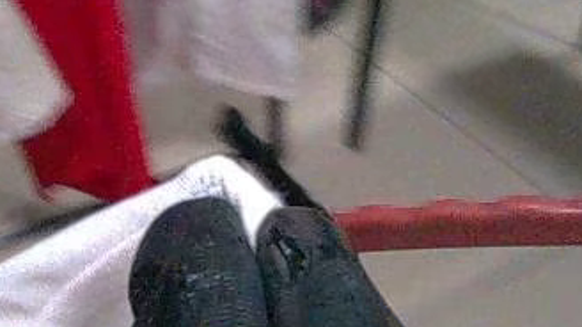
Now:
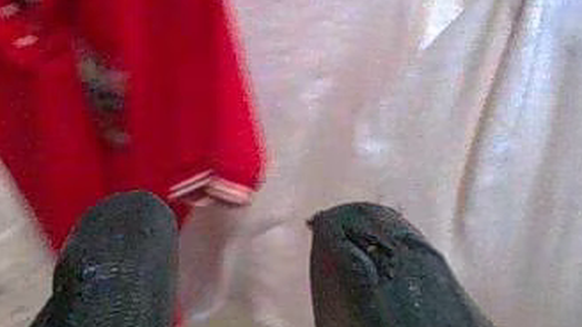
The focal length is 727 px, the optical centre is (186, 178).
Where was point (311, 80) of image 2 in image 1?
out of view
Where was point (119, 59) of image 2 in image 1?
out of view
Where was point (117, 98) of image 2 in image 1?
out of view
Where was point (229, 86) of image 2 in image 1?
out of view
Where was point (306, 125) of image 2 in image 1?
out of view
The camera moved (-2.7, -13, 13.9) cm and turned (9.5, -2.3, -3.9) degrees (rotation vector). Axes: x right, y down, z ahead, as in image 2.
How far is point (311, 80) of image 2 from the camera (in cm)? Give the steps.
In image 1: out of view, so can't triangulate
Depth ≈ 64.7 cm
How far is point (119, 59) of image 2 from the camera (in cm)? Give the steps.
In image 1: out of view, so can't triangulate
Depth ≈ 55.9 cm
